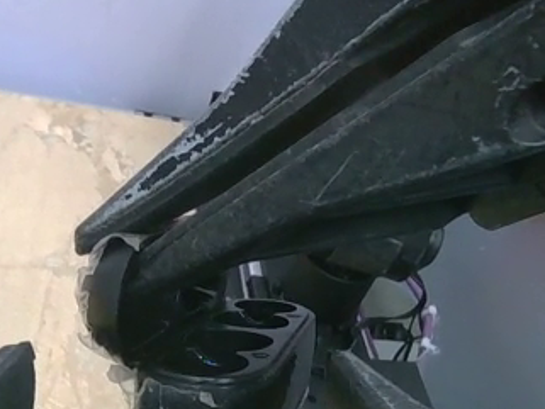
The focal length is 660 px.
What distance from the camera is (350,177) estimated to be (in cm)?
9.8

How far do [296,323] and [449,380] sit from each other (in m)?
0.418

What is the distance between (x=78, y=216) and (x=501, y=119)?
0.480 m

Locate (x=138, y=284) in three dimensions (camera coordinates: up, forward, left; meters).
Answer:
(-0.013, 0.109, 0.023)

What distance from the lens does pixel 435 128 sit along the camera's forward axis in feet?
0.305

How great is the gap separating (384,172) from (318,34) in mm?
22

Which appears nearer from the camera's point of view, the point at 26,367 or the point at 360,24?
the point at 360,24

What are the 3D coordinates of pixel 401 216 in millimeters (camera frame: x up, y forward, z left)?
(-3, 134, -25)

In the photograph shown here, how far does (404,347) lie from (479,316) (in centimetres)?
9.9

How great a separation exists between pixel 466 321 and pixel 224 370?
0.501m

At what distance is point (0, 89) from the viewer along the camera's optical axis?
0.669 meters

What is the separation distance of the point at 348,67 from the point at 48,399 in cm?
36.5

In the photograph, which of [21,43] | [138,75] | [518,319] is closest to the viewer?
[518,319]

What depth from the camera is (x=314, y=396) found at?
1.500ft

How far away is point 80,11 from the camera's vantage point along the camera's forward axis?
634 mm

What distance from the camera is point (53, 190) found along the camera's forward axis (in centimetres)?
54.2

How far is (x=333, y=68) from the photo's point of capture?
0.098 metres

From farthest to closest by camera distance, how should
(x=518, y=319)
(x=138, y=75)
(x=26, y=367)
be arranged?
(x=138, y=75) > (x=518, y=319) > (x=26, y=367)

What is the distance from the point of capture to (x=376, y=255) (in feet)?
1.392

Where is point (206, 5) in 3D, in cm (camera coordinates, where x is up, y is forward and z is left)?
(19.2, 65.5, 6.5)

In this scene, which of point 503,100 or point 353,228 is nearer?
point 503,100

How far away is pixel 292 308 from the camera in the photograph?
0.145 metres

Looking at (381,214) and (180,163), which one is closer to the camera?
(180,163)
